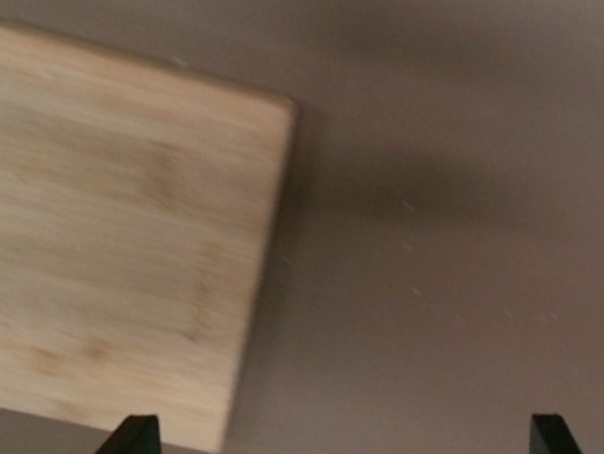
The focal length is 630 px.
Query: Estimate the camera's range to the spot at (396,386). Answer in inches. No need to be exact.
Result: 15 in
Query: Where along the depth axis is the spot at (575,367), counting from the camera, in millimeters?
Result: 365 mm
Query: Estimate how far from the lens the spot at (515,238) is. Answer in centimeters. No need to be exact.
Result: 33 cm
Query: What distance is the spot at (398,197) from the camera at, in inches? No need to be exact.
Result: 13 in
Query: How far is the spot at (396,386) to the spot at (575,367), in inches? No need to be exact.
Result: 4 in
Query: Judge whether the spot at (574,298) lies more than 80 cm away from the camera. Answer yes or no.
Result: no
